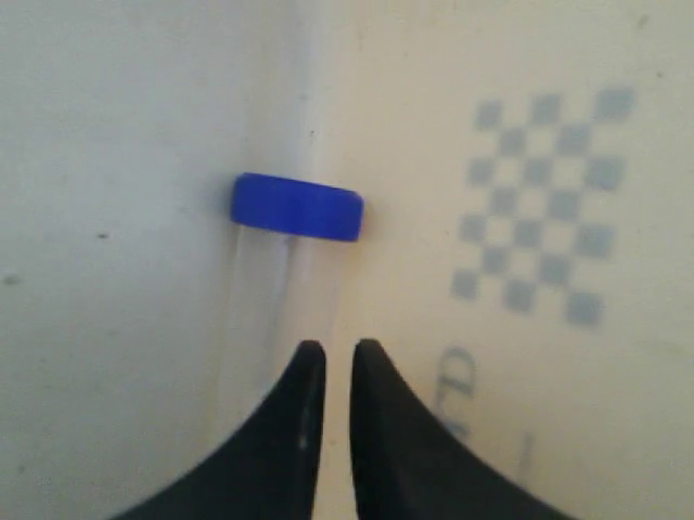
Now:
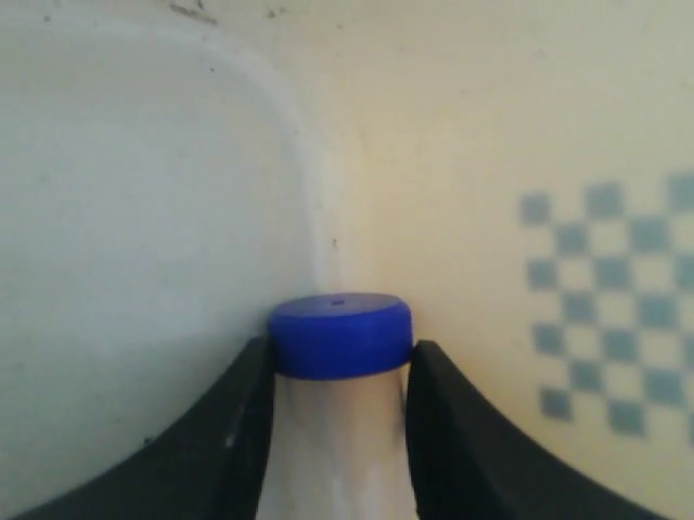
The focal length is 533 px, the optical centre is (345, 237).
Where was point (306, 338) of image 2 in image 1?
moved
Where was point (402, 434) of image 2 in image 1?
on the gripper
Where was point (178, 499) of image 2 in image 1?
on the gripper
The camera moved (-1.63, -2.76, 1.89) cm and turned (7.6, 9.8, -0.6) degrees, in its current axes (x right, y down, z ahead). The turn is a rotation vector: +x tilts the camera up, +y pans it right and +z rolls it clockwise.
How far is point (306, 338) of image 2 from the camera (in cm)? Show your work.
Match in image 1: it moved, so can't triangulate
Estimated depth ≈ 10.6 cm
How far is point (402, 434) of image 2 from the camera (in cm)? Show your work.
Match in image 1: it moves with the camera, so can't triangulate
Estimated depth ≈ 8.0 cm
